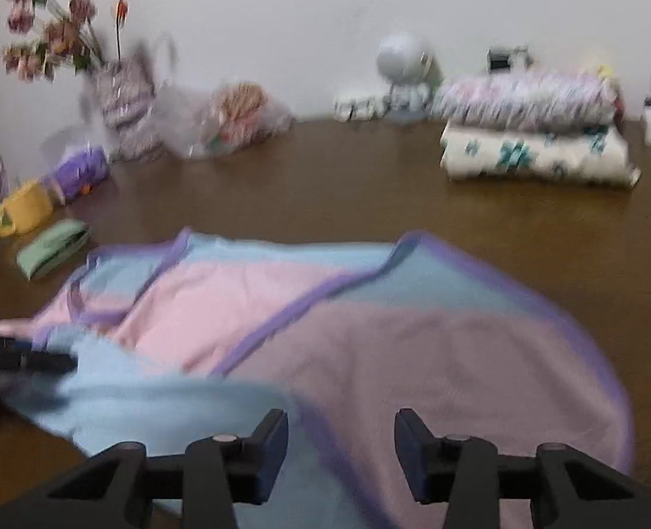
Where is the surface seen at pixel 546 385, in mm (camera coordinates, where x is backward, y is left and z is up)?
(-192, -109, -58)

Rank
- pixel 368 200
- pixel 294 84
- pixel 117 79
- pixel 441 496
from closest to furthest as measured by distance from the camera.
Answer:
pixel 441 496 → pixel 368 200 → pixel 294 84 → pixel 117 79

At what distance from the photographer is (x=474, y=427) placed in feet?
0.601

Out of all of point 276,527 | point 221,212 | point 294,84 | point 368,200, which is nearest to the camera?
point 276,527

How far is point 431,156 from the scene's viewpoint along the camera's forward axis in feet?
1.585

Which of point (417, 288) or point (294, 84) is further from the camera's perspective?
point (294, 84)

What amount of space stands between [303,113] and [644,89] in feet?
1.939

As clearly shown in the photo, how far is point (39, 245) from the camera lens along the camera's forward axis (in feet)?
1.825

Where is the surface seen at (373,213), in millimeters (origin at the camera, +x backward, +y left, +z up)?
(-389, -42, 45)

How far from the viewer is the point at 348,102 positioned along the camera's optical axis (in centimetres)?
70.8

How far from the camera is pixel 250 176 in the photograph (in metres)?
0.569

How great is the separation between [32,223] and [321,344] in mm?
777

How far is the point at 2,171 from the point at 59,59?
1452 millimetres

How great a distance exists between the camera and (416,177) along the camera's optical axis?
436mm

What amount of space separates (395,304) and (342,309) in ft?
0.112

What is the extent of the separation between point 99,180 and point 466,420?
90.3cm

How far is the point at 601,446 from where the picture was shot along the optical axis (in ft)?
0.502

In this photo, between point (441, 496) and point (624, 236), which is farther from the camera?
point (624, 236)

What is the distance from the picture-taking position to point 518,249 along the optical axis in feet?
0.963

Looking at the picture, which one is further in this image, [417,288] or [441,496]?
[417,288]

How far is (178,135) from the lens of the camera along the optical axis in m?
0.739

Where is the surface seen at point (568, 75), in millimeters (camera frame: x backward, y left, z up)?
(-325, -212, 175)

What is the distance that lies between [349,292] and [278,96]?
629 millimetres
